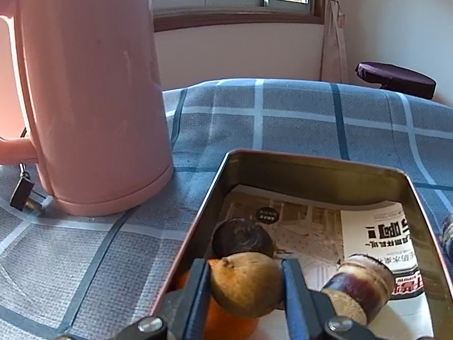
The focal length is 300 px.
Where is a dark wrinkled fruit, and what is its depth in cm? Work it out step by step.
Pixel: (243, 238)
Endpoints: (212, 238), (270, 237)
Apparent span = √((270 − 212)² + (238 − 237)²) = 58 px
True span ≈ 3.8 cm
Depth = focal length × true span / apparent span = 300 × 3.8 / 58 = 19.7 cm
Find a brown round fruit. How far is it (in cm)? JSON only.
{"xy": [245, 283], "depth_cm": 10.4}
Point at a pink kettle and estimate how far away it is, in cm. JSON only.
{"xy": [94, 79], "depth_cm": 19.8}
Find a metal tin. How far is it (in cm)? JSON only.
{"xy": [424, 220], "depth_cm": 17.3}
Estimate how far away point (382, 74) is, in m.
1.753
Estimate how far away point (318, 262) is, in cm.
20.4
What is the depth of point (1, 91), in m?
0.624
